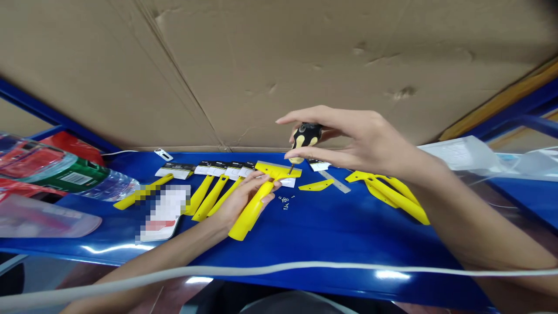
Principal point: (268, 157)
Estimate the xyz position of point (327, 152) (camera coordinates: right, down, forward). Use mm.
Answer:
(67, -7, 155)

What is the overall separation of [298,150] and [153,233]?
39.4cm

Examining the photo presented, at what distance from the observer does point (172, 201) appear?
0.390m

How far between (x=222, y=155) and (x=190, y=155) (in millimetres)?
132

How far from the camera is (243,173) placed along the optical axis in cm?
38.6

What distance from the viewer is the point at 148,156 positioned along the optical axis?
0.549m

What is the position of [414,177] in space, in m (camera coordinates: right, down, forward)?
(0.151, 0.027, 0.141)

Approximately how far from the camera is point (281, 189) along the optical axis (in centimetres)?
36.2

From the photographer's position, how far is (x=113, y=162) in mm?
541

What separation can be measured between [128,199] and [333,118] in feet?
1.677

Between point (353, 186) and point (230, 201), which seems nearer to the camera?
point (230, 201)

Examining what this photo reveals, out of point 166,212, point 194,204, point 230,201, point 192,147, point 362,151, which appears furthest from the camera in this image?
point 192,147

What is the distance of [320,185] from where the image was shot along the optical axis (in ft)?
1.196

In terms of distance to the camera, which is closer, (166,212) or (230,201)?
(230,201)

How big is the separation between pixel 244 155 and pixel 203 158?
0.158 m

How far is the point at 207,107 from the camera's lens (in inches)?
13.17

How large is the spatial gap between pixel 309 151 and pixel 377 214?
294 millimetres

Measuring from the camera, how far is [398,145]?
5.06 inches

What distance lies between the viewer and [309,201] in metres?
0.334

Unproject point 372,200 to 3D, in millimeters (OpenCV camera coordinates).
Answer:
(250, 135, 327)

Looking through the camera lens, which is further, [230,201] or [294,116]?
[230,201]

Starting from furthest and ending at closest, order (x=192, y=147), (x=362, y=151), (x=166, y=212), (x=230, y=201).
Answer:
(x=192, y=147), (x=166, y=212), (x=230, y=201), (x=362, y=151)

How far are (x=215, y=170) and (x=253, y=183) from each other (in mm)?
201
